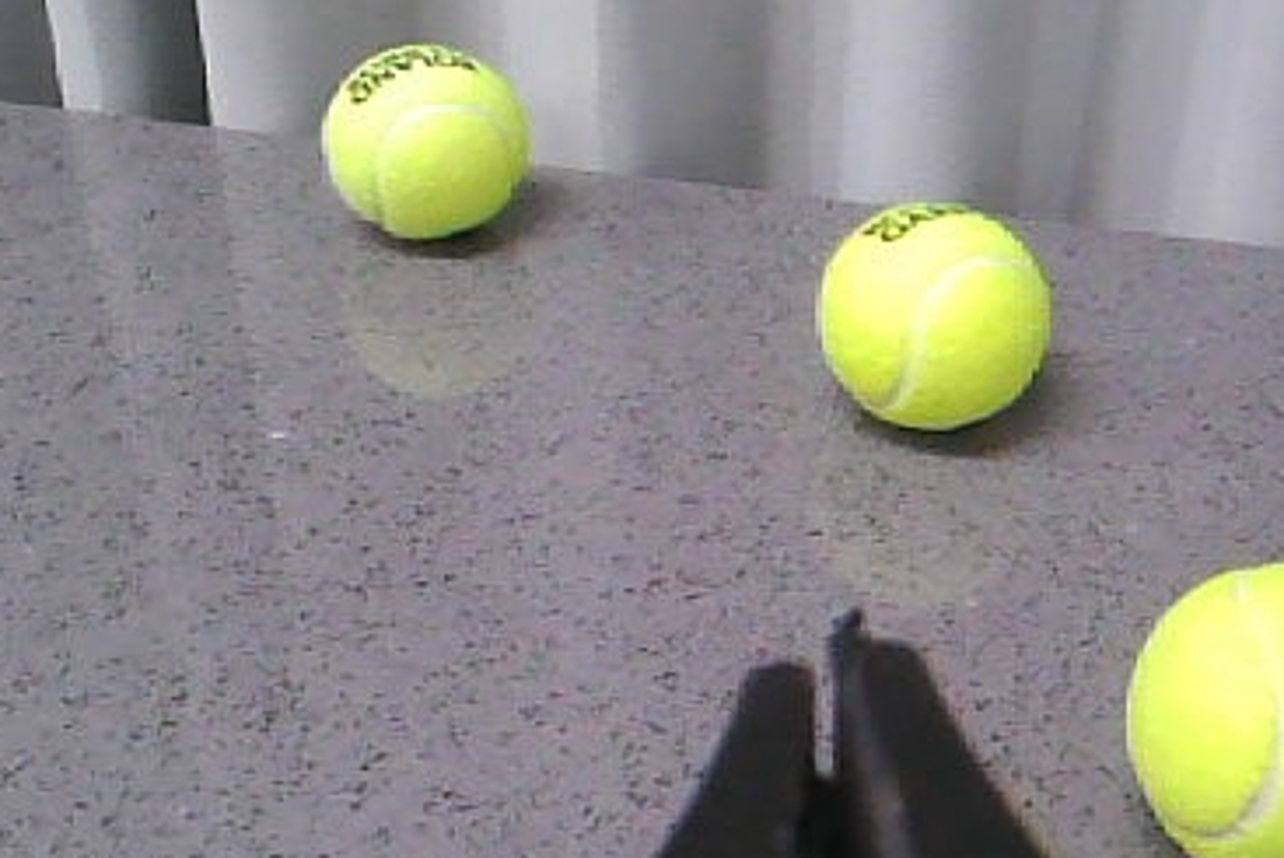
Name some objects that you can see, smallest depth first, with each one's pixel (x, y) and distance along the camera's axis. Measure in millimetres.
1. yellow tennis ball: [935, 316], 474 mm
2. yellow tennis ball: [425, 141], 563 mm

